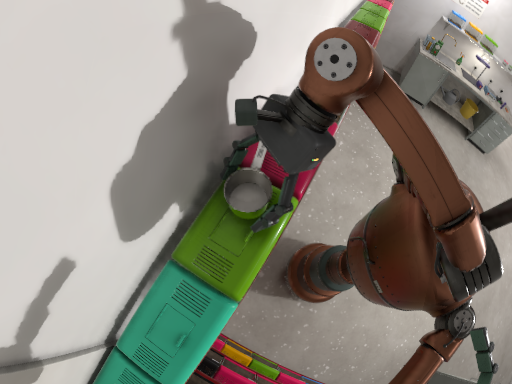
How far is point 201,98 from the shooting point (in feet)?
0.91

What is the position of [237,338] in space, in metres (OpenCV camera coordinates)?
(-0.161, 1.273, 1.718)

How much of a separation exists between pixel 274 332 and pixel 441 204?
6.363ft

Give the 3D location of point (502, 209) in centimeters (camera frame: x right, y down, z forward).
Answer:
(53.0, 3.8, 28.9)

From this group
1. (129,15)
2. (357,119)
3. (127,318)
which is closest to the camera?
(129,15)

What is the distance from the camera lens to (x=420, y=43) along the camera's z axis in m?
2.23

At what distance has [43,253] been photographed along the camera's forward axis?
5.76 inches

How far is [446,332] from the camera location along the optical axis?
0.37 meters

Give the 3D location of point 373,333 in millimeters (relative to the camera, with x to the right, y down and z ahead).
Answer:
(1117, 1345, 1702)

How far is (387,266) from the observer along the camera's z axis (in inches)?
20.55

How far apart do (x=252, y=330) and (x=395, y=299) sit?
157.8 centimetres

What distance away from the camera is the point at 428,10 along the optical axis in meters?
1.87

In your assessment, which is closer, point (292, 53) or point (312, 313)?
point (292, 53)

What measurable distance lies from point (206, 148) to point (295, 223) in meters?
1.86

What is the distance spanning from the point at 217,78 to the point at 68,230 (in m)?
0.26

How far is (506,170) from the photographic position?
8.079 feet

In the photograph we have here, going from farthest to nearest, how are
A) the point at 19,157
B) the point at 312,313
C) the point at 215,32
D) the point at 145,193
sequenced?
1. the point at 312,313
2. the point at 145,193
3. the point at 215,32
4. the point at 19,157

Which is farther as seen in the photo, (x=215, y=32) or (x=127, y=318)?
(x=127, y=318)

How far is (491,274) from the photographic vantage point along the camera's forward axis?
7.52 inches

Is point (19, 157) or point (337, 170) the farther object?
point (337, 170)

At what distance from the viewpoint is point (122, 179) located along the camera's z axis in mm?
220

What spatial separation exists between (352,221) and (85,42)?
7.650ft

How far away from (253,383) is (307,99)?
131.2cm
